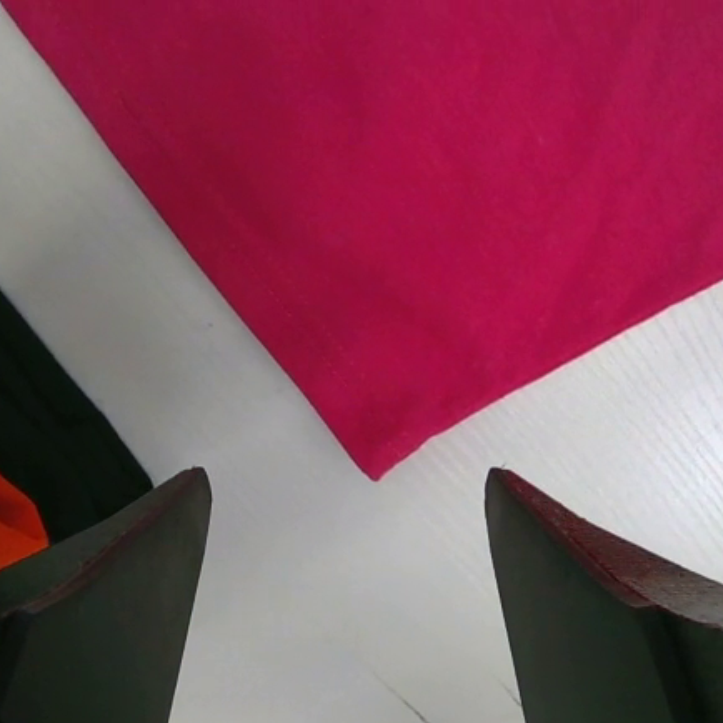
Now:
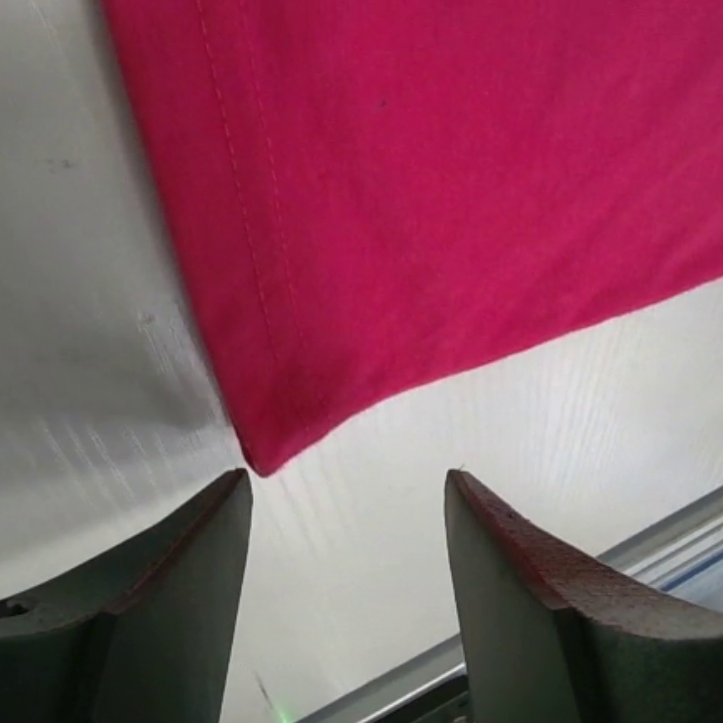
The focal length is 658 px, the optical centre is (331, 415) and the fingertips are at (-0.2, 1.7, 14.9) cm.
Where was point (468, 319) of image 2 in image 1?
[501, 343]
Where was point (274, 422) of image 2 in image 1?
[368, 442]
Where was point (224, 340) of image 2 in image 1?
[312, 393]
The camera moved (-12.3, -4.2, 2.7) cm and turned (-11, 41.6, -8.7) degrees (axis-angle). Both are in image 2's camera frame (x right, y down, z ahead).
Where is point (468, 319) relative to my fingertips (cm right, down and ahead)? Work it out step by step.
In image 1: (501, 343)
Lens distortion: small
Corrected for the turn = (501, 343) rotated by (11, -41.6, 8.7) degrees = (14, 183)
Shift in x = 14 - 468 = -454 px
Pixels from centre = 14 - 331 = -317 px
Depth = (focal length * move right - pixels from centre * move ahead) / shift = (658 * (-12.3) - (-317) * 2.7) / (-454) = (-8093.4 - (-855.9)) / (-454) = -7237.5 / (-454) = 15.9 cm
Right of the camera = (x - centre x) * depth / focal length = (468 - 331) * 15.9 / 658 = 3.3 cm
Down from the camera = (y - centre y) * depth / focal length = (319 - 415) * 15.9 / 658 = -2.3 cm
Offset = (right, down, depth) - fingertips = (3.3, -2.3, 15.9) - (-0.2, 1.7, 14.9) = (3.5, -4.0, 1.0) cm
Between the fingers? no
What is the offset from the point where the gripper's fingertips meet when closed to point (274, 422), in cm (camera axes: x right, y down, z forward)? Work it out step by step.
In image 1: (368, 442)
Lens distortion: small
Corrected for the turn = (368, 442) rotated by (11, -41.6, 8.7) degrees = (-187, 260)
Shift in x = -187 - 274 = -461 px
Pixels from centre = -187 - 331 = -518 px
Depth = (focal length * move right - pixels from centre * move ahead) / shift = (658 * (-12.3) - (-518) * 2.7) / (-461) = (-8093.4 - (-1398.6)) / (-461) = -6694.8 / (-461) = 14.5 cm
Right of the camera = (x - centre x) * depth / focal length = (274 - 331) * 14.5 / 658 = -1.3 cm
Down from the camera = (y - centre y) * depth / focal length = (422 - 415) * 14.5 / 658 = 0.2 cm
Offset = (right, down, depth) - fingertips = (-1.3, 0.2, 14.5) - (-0.2, 1.7, 14.9) = (-1.1, -1.5, -0.4) cm
Between the fingers? maybe
